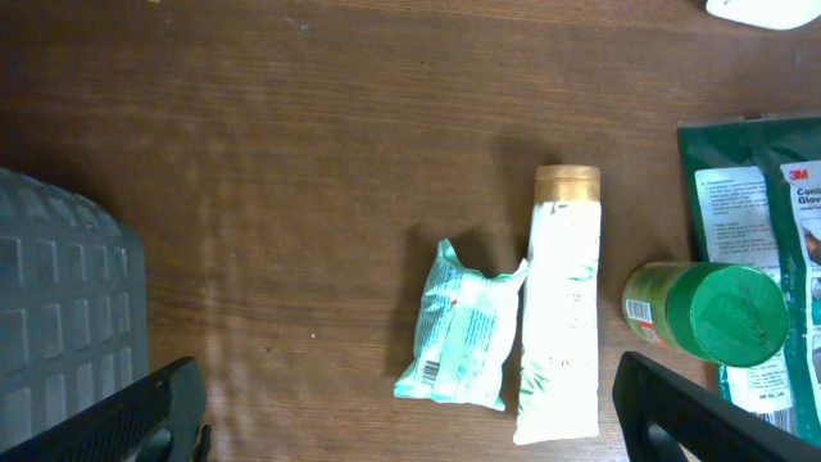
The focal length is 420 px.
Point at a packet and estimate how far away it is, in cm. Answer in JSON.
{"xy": [466, 325], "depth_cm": 31.1}
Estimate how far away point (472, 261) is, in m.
0.344
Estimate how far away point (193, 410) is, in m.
0.093
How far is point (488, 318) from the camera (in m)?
0.310
